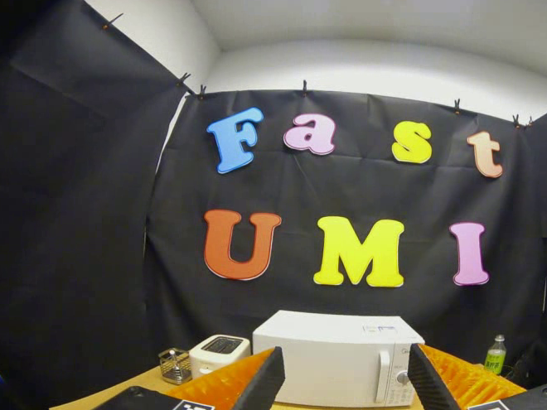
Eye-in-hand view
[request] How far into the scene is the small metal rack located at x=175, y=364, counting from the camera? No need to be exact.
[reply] Roughly 58 centimetres from the viewpoint.
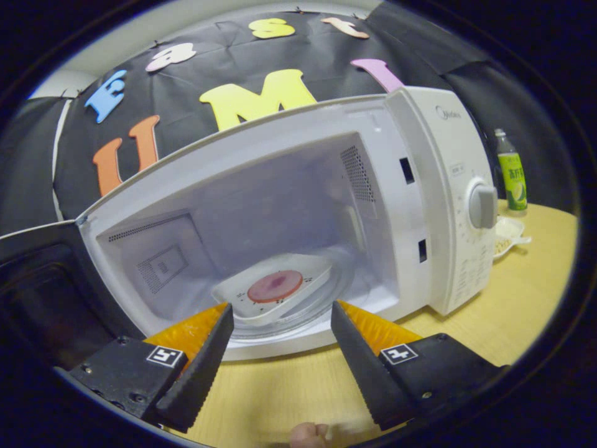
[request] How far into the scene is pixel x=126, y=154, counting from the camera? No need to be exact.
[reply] Roughly 41 centimetres from the viewpoint.
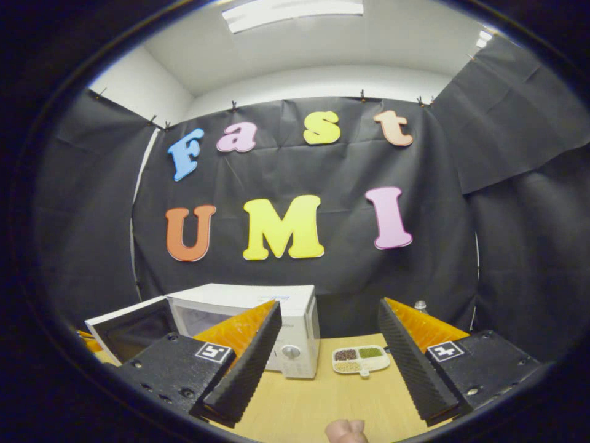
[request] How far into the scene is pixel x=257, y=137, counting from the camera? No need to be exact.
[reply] Roughly 95 centimetres from the viewpoint.
